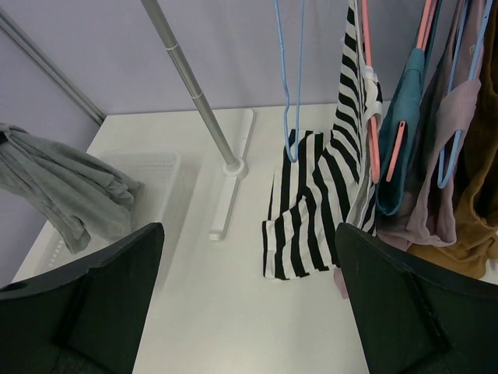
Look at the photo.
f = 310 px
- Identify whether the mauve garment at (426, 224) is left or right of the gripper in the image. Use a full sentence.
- The side of the gripper that the mauve garment at (426, 224) is on is the right.
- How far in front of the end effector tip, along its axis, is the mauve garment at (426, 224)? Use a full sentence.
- The approach-axis offset between the TCP and the mauve garment at (426, 224) is 137 mm.
